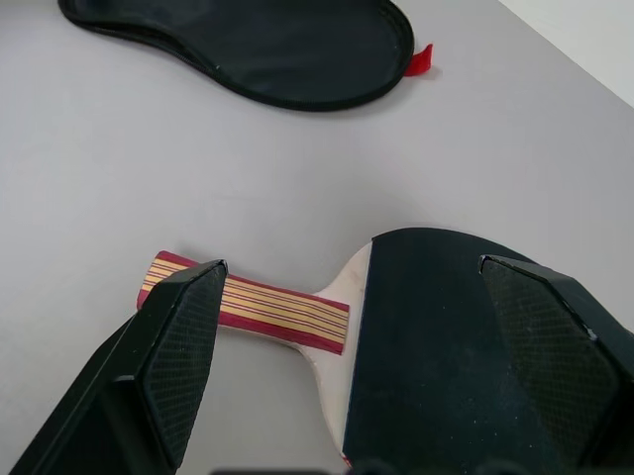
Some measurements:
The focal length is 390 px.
Does the point at (333, 268) appear closer to the camera than the point at (410, 87) in this picture? -> yes
Please report the distance between the lens and the point at (307, 404). -> around 17.0 cm
Could you work out the distance between the point at (372, 292) and the point at (307, 404)? -> around 5.7 cm
Of the point at (223, 209) and the point at (372, 292), which has the smaller depth? -> the point at (372, 292)
Can you see whether the point at (483, 275) or the point at (164, 198) is farther from the camera? -> the point at (164, 198)
Measure how far the point at (483, 275) and the point at (333, 268) are from each other. -> around 10.5 cm
Estimate how far the point at (164, 198) lies from the point at (410, 87) in the physical scene. -> around 19.8 cm
